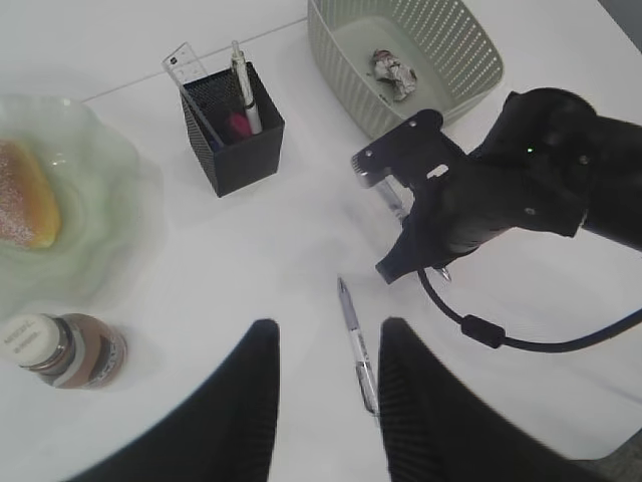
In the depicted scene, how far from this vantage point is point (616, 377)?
0.535 m

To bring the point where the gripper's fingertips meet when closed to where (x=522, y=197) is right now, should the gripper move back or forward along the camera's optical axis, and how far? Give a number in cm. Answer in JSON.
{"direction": "forward", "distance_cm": 16.0}

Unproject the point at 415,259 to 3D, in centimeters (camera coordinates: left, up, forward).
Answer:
(-7.5, -2.8, 39.7)

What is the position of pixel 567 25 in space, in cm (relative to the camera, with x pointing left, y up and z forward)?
(-34.0, 27.6, 69.0)

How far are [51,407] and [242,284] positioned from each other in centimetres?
19.8

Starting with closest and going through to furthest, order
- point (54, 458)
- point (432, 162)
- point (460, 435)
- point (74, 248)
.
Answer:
point (460, 435)
point (432, 162)
point (54, 458)
point (74, 248)

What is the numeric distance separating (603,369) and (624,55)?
0.435 meters

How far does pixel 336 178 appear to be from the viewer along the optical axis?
0.560 metres

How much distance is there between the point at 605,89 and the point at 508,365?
0.401m

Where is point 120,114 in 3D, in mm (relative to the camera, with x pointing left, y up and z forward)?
(221, 121, 545)

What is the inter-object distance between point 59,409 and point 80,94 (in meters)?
0.325

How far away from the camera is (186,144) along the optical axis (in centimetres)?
54.6

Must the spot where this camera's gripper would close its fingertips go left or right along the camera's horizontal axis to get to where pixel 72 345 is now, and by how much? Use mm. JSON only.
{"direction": "left", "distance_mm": 175}

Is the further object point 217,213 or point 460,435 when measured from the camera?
point 217,213

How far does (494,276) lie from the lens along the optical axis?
55.0 cm

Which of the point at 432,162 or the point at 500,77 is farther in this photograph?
the point at 500,77

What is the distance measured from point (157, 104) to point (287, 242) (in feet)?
0.704

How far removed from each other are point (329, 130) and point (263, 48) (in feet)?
0.433

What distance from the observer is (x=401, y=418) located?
0.095 m

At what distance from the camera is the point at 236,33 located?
0.602 m

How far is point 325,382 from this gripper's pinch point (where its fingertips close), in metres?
0.384

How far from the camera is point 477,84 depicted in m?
0.566

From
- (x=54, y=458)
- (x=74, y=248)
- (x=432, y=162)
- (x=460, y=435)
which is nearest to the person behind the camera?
(x=460, y=435)

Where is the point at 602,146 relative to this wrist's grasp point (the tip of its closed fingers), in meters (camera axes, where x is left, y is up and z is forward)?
(-0.143, 0.073, 0.138)

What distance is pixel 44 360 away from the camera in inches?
12.54

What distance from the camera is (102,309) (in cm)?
47.6
